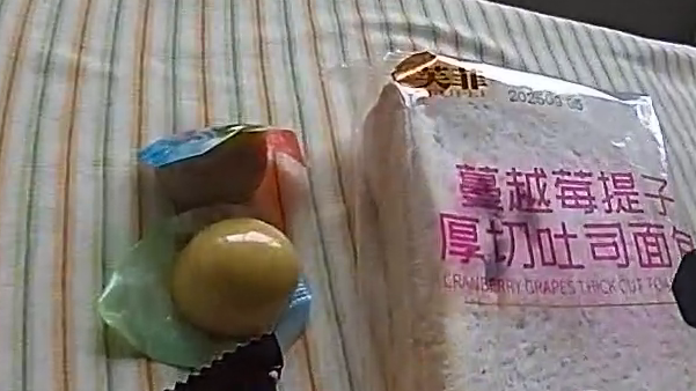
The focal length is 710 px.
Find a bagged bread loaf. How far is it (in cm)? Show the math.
Location: (529, 238)
Opposite edges: (370, 293), (684, 230)
Size in the image = √((684 − 370)² + (293 − 230)²) = 320 px
Real size ≈ 8.4 cm
Depth = focal length × real size ÷ size in the image = 710 × 8.4 ÷ 320 = 18.6 cm
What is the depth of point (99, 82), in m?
0.182
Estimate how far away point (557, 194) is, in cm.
17.7
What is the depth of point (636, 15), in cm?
85.1
